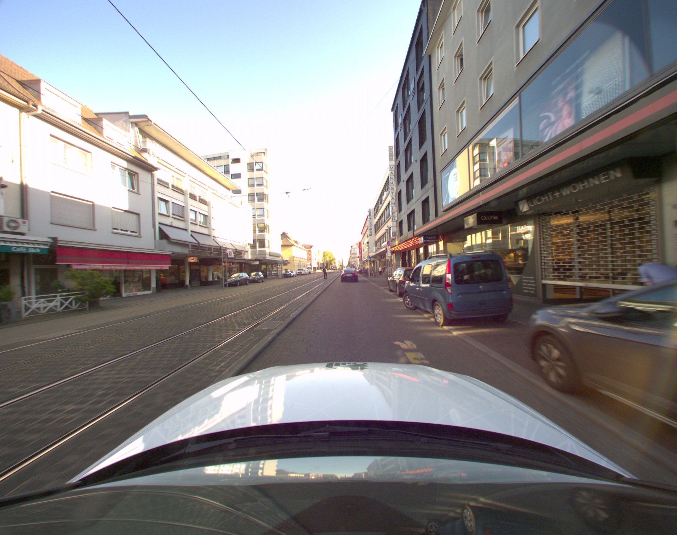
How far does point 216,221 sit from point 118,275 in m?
14.2

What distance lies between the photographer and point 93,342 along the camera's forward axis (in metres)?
5.66

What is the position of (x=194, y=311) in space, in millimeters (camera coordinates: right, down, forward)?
(-5701, 1708, 9719)

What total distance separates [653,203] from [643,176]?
614 millimetres

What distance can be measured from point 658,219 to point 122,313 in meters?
17.1

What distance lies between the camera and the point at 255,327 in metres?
6.34

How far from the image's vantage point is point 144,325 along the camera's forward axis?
732 centimetres

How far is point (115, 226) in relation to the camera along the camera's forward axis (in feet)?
59.9

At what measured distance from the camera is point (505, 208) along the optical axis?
9.72 metres

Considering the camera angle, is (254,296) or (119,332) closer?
(119,332)

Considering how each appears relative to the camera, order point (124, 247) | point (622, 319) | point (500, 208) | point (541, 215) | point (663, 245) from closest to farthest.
point (622, 319), point (663, 245), point (541, 215), point (500, 208), point (124, 247)

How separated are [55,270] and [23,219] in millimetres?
2895

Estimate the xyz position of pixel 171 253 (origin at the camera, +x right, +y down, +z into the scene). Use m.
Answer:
(-14.56, -1.04, 21.43)

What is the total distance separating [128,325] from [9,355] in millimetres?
2540

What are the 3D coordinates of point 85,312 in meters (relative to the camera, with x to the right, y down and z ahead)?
(-12.07, 2.15, 11.84)

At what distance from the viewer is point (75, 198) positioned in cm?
1562

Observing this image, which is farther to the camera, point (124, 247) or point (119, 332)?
point (124, 247)

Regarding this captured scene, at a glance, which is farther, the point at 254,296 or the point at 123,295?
the point at 123,295

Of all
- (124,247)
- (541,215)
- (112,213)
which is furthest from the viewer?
(112,213)

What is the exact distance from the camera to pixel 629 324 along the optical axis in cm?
225

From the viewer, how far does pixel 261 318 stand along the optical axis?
777 cm

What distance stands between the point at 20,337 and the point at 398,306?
1153cm

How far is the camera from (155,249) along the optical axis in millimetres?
21717
